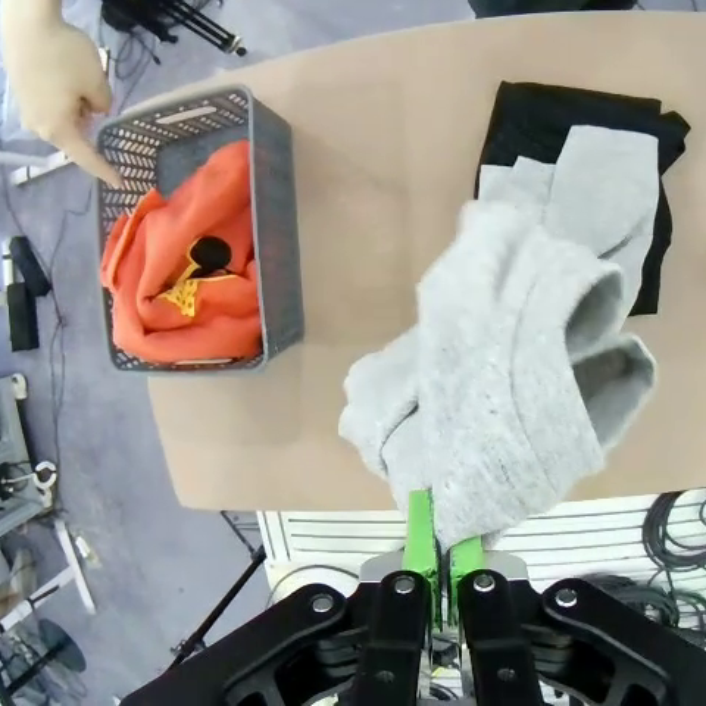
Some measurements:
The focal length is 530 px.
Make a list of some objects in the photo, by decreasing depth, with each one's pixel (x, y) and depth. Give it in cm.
gray plastic basket: [163, 146]; 61.5 cm
black garment: [534, 121]; 53.4 cm
orange garment: [163, 311]; 49.6 cm

